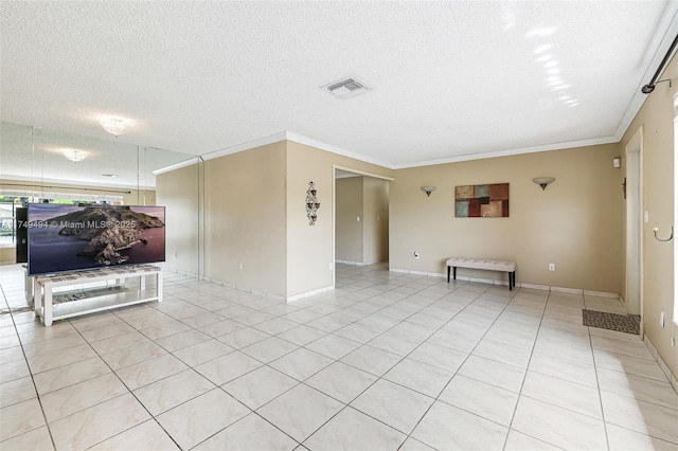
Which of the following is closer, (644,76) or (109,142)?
(644,76)

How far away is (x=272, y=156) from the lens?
15.3 feet

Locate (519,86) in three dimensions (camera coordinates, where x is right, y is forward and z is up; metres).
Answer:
(1.78, 2.85, 1.38)

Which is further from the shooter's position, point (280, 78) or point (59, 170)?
point (59, 170)

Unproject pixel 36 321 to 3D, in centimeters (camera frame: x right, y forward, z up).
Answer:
(-380, 362, -120)

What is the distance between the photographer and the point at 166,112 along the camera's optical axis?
3.54m

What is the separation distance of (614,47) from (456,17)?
4.51 feet

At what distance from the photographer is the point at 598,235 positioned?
4.77 metres

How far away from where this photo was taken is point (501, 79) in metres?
2.72

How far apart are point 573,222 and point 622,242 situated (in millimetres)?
676

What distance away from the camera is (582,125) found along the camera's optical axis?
405cm

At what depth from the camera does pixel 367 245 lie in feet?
26.8

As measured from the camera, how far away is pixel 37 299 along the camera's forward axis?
3822 mm

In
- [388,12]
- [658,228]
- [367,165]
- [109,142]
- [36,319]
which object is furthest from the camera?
[367,165]

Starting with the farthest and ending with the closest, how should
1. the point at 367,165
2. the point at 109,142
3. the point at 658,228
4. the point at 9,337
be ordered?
the point at 367,165 → the point at 109,142 → the point at 9,337 → the point at 658,228

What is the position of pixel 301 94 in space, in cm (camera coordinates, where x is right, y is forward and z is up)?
(-40, 304, 138)

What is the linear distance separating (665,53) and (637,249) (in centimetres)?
285

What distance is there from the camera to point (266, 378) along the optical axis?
2.32 m

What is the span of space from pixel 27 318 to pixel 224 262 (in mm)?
2632

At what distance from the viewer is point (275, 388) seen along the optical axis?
2189 mm

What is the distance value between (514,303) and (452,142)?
2.76 m

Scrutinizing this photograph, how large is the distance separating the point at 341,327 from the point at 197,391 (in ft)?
5.47

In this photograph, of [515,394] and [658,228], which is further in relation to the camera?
[658,228]
